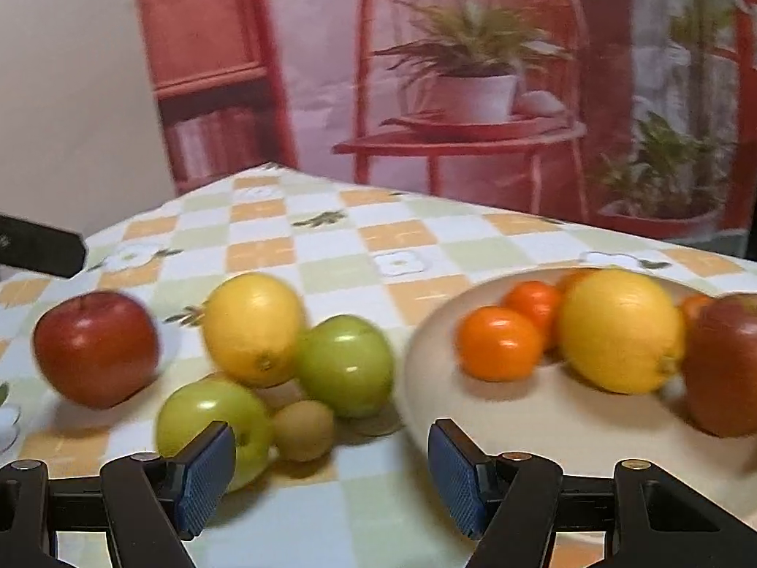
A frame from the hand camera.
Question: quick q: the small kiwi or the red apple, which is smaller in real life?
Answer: small kiwi

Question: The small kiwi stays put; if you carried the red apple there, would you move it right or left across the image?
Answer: right

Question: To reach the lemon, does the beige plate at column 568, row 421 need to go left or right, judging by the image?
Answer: left

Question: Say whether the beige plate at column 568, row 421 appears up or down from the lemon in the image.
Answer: down

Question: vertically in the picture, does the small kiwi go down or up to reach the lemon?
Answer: up

